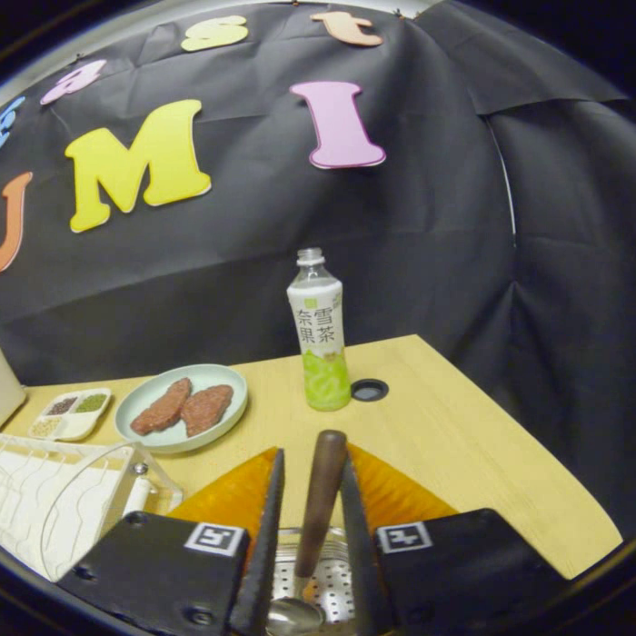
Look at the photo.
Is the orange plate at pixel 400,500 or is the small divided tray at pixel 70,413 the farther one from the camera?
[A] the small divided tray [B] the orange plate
A
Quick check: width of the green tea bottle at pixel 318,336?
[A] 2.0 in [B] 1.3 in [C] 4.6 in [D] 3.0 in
A
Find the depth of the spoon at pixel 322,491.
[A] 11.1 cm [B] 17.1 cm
A
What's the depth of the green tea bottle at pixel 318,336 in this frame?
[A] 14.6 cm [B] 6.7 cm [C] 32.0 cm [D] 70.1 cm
C
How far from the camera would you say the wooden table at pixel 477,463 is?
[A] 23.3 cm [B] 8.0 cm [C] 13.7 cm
A
